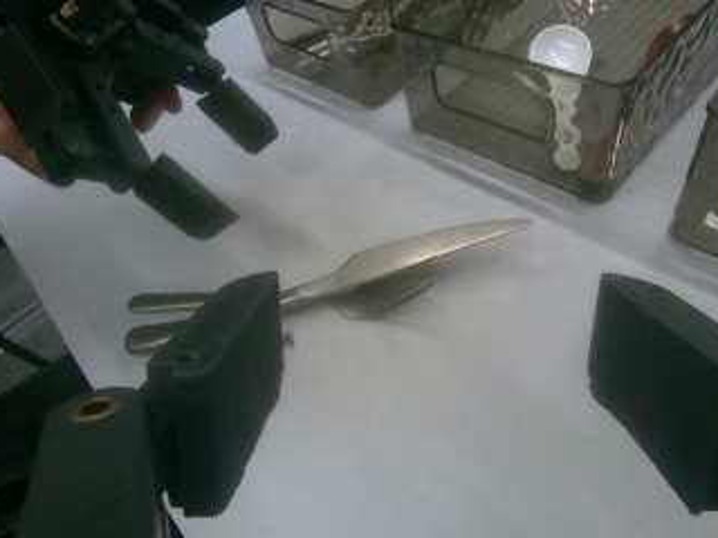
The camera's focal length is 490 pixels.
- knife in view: yes
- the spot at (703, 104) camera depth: 300 mm
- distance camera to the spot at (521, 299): 243 mm
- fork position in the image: (396, 294)
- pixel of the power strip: not in frame
